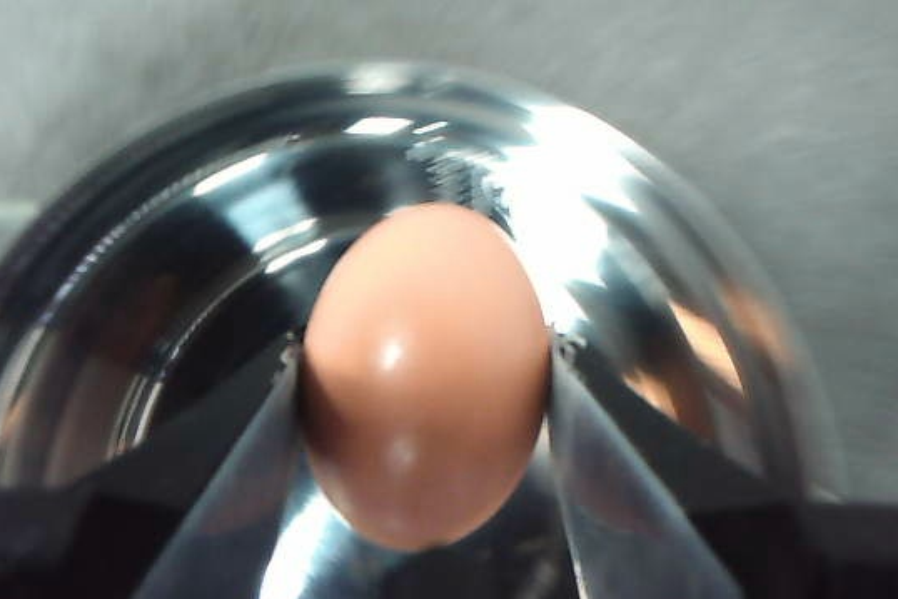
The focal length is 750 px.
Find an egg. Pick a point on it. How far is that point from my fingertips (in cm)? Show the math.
Where the fingertips would meet: pixel (440, 390), depth: about 12.3 cm
Egg: pixel (426, 354), depth: about 10.9 cm
Ahead = object depth - fingertip depth = 10.9 - 12.3 = -1.4 cm
Right of the fingertips: about -0.2 cm
Down from the fingertips: about -0.9 cm
Distance = sqrt(ahead^2 + right^2 + down^2) = sqrt((-1.4)^2 + (-0.2)^2 + (-0.9)^2) = 1.7 cm
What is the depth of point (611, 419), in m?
0.100
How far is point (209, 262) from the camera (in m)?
0.248
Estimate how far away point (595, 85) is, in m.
0.382
